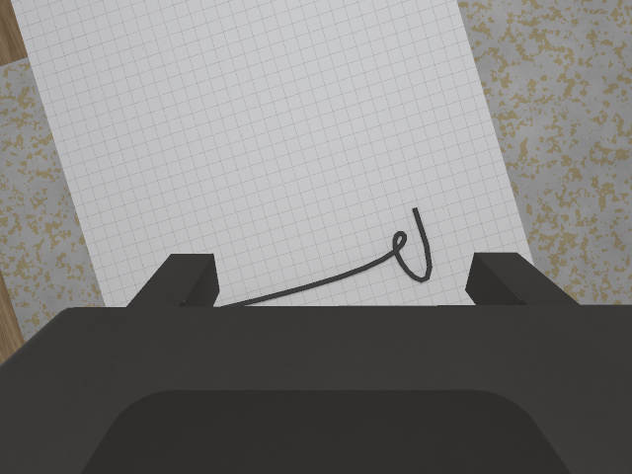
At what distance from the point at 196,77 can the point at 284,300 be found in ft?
0.65

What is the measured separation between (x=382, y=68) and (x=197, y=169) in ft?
0.56

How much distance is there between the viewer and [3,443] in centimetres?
3.5

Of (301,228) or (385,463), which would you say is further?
(301,228)

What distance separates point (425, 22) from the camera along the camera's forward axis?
252mm

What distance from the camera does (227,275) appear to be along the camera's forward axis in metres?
0.26

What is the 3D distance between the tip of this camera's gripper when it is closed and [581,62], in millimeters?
285

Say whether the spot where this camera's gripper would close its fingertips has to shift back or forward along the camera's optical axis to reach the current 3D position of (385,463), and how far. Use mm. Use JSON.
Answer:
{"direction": "back", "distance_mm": 80}

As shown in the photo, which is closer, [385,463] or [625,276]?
[385,463]

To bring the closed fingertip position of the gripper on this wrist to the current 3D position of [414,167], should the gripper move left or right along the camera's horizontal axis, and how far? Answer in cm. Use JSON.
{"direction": "right", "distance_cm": 6.9}

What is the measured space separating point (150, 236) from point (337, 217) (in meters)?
0.16

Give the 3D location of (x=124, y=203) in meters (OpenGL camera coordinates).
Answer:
(-0.159, 0.028, -0.262)

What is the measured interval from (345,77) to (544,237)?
20.6cm

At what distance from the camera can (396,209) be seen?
25.5 centimetres

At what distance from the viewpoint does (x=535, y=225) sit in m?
0.25

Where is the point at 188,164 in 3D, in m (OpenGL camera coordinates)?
(-0.106, 0.060, -0.260)

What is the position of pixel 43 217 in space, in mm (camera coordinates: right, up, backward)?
(-230, 16, -266)

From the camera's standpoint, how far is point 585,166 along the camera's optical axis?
0.25 meters

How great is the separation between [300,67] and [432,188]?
0.473ft

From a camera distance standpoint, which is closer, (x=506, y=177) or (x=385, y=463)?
(x=385, y=463)

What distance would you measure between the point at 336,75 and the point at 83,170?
0.22 metres

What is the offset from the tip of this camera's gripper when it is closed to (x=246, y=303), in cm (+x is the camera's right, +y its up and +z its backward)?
(-6.7, -4.2, -14.3)

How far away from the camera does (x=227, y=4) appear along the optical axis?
0.840ft

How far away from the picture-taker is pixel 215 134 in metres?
0.26

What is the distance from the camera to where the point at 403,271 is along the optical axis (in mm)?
256
